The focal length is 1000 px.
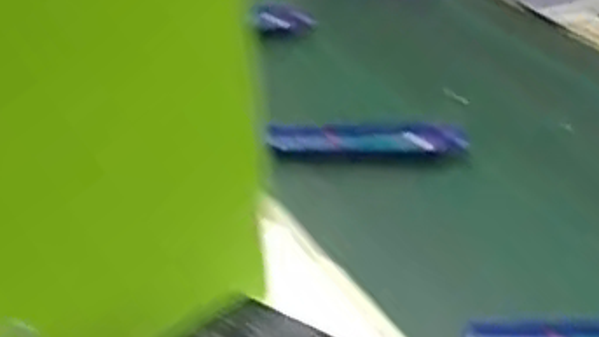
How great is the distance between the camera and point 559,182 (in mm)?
944

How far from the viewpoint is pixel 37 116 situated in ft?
2.080

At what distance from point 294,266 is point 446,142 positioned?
10.34 inches

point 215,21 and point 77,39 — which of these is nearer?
point 77,39

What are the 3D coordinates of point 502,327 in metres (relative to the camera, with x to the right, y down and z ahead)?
(0.137, 0.107, 0.683)

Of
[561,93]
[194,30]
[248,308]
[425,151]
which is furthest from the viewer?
[561,93]

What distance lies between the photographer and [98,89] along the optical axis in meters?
0.657

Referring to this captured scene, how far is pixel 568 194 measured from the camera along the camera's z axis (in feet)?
3.100

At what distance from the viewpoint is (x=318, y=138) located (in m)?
0.888

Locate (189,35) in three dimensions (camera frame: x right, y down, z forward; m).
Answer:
(-0.075, -0.091, 0.686)

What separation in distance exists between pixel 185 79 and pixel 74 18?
0.128 metres

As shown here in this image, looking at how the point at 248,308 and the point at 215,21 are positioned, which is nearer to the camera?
the point at 248,308

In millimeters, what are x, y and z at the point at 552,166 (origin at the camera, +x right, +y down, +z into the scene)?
(238, -2, 944)

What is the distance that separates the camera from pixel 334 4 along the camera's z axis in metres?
1.162

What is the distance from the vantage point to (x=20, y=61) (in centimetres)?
58.7

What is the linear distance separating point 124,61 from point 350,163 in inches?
12.02

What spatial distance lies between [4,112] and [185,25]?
0.138 meters

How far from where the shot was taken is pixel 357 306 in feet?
2.297

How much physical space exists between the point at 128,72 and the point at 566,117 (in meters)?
0.474

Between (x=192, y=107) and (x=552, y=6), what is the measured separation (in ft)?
1.902

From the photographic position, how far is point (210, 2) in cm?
68.6

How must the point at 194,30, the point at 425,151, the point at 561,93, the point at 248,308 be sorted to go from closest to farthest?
the point at 248,308
the point at 194,30
the point at 425,151
the point at 561,93
